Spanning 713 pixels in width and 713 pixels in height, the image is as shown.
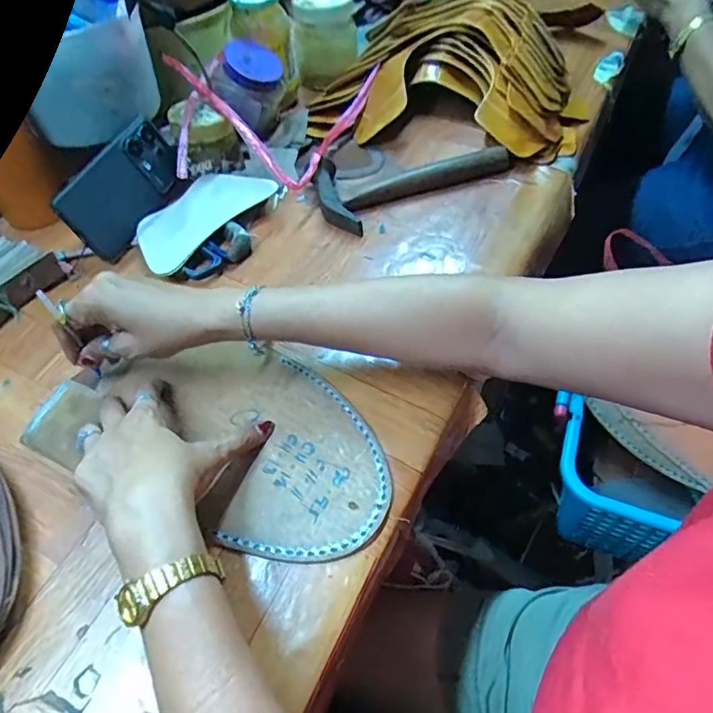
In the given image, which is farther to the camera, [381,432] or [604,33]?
[604,33]

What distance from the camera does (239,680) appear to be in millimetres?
266

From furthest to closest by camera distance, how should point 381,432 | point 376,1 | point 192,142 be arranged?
point 376,1 → point 192,142 → point 381,432

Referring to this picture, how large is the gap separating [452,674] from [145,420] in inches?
13.91

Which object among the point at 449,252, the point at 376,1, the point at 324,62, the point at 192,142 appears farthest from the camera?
the point at 376,1

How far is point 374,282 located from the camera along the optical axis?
0.408 meters

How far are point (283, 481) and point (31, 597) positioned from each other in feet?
0.619

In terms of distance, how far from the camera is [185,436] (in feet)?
1.410

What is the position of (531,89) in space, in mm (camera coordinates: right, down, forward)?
(202, -308, 617)

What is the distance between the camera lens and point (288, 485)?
0.403 metres

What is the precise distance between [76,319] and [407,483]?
27.9 cm

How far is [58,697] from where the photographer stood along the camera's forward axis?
332mm

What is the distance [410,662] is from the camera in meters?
0.537

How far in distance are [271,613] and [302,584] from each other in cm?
2.7

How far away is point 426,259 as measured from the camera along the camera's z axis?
0.533 meters

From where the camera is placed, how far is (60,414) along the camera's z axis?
1.510 ft

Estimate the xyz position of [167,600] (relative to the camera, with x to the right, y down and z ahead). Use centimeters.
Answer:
(-9.9, 12.8, 28.1)

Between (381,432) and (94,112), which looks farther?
(94,112)

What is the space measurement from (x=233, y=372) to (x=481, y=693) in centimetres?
35.5

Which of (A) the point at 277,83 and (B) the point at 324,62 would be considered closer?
(A) the point at 277,83

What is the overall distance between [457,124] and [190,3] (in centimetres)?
37.1

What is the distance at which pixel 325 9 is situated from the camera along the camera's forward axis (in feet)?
2.294

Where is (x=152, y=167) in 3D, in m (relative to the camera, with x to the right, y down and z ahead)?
(-0.234, -0.217, 0.614)
